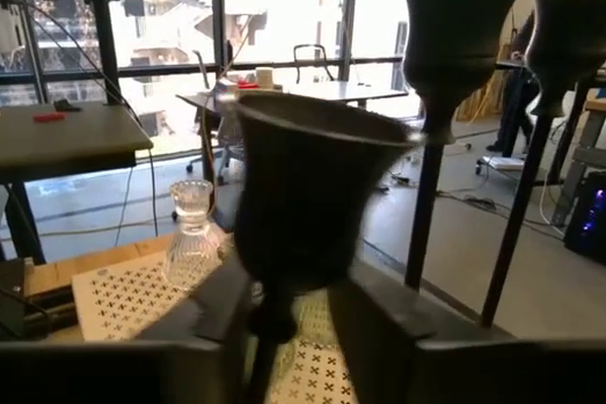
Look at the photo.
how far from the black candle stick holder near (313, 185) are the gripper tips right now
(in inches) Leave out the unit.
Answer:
1.7
